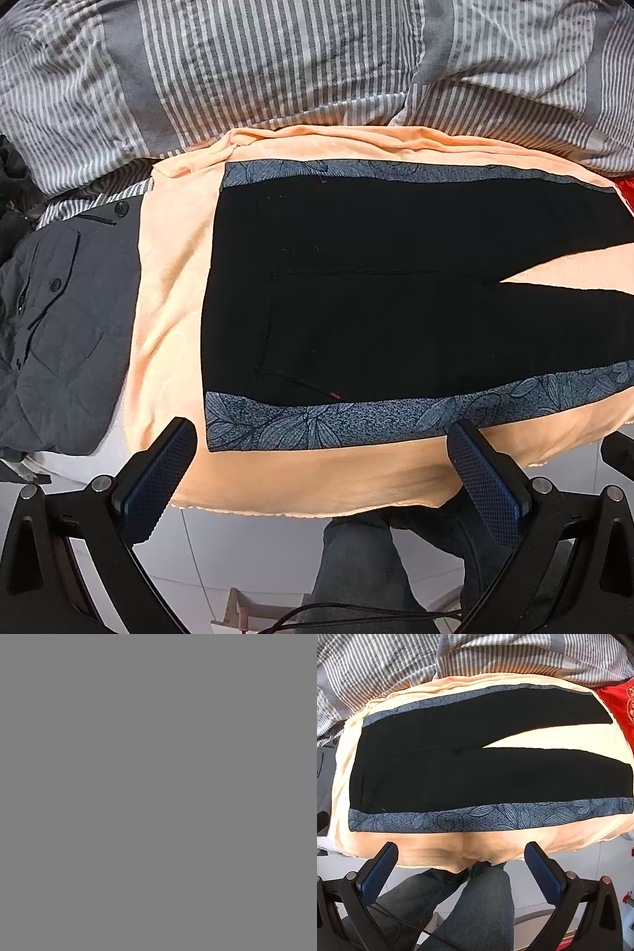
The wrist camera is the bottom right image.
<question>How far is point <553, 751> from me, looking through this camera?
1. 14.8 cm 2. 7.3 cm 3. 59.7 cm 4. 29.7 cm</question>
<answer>4</answer>
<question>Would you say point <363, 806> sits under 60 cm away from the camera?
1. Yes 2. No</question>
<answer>1</answer>
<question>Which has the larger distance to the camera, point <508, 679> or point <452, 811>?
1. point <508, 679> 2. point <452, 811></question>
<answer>1</answer>
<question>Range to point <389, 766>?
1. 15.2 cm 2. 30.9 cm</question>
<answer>2</answer>
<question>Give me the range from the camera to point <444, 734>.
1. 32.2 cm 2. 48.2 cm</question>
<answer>1</answer>
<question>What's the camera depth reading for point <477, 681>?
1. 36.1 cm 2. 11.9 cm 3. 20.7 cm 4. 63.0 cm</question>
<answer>1</answer>
